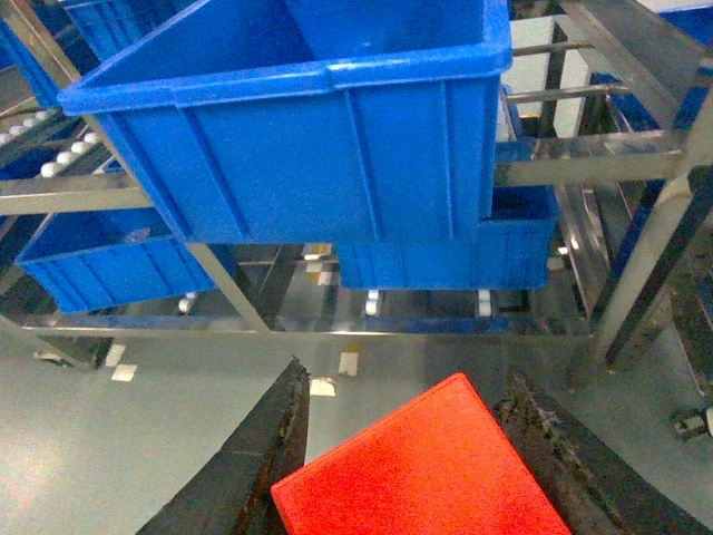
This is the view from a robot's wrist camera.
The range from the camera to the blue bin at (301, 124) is 33.9 cm.
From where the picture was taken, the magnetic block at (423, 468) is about 6.7 cm away.
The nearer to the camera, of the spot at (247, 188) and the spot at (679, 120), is the spot at (247, 188).
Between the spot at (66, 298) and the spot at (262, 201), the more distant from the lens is the spot at (66, 298).
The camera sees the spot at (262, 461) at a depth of 6.8 cm.
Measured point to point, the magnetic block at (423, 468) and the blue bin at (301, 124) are 31.4 cm apart.
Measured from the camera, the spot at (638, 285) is 68.2 cm away.
